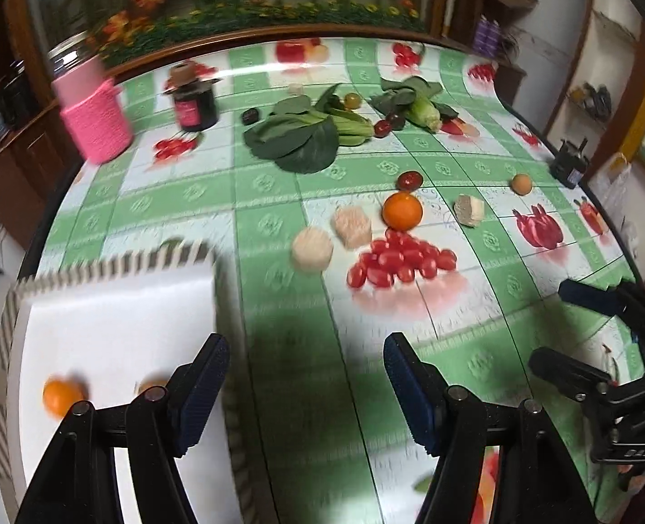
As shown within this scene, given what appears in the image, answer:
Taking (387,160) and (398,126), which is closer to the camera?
(387,160)

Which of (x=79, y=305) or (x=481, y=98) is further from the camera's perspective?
(x=481, y=98)

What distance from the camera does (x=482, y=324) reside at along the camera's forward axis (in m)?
0.184

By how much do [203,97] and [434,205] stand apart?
0.946 feet

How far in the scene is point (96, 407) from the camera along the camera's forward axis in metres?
0.126

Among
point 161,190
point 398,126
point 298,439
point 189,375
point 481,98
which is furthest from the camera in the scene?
point 481,98

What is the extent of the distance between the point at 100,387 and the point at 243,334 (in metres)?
0.118

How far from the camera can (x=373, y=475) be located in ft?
0.414

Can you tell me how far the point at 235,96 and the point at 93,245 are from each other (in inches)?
11.88

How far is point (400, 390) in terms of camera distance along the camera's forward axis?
9.4 cm

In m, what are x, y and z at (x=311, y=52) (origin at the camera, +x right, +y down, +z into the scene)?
(-0.013, -0.350, 0.370)

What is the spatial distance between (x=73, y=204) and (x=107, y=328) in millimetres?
198

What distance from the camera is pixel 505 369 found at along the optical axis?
6.44 inches

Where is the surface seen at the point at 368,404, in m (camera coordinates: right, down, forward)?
(0.029, 0.086, 0.152)

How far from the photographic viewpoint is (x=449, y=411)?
0.068 m

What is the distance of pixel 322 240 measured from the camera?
193 mm

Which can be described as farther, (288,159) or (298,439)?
(288,159)

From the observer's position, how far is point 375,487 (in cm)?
12.2

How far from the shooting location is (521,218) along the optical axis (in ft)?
0.828

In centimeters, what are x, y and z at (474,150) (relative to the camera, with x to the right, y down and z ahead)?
(20.7, -14.9, 31.5)

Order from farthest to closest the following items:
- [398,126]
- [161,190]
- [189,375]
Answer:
[398,126] > [161,190] > [189,375]

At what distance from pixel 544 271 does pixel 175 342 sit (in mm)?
328

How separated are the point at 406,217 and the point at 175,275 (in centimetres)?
17.6
